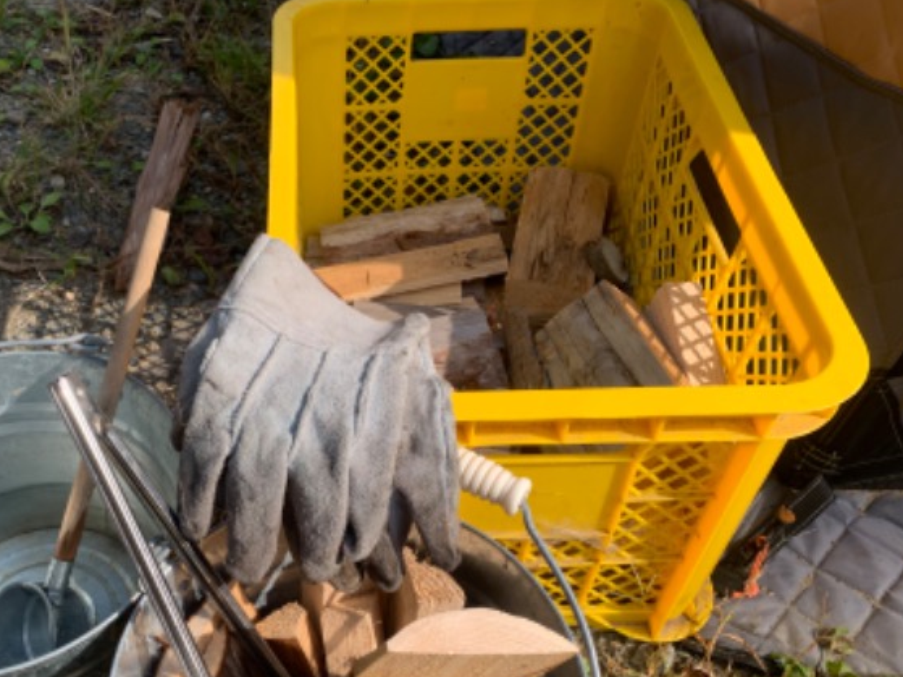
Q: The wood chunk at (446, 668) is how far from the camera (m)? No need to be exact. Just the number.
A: 0.79
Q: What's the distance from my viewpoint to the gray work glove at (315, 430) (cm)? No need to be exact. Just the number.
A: 77
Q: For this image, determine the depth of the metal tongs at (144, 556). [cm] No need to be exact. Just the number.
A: 81
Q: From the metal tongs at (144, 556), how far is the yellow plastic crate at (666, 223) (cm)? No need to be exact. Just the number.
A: 54
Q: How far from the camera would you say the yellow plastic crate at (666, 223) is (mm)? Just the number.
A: 1090
